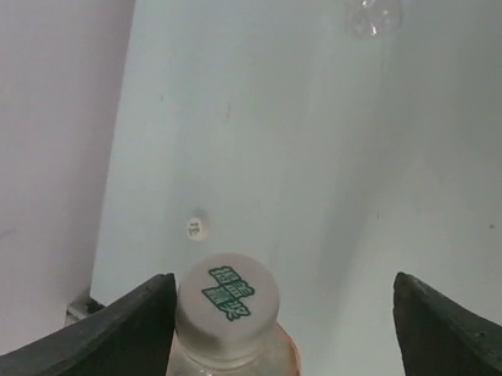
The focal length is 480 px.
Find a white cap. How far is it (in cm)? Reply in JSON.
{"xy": [229, 295], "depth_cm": 14.3}
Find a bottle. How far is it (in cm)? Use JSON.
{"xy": [232, 374], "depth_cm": 15.2}
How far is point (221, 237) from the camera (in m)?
0.589
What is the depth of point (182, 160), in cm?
64.0
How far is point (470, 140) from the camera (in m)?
0.406
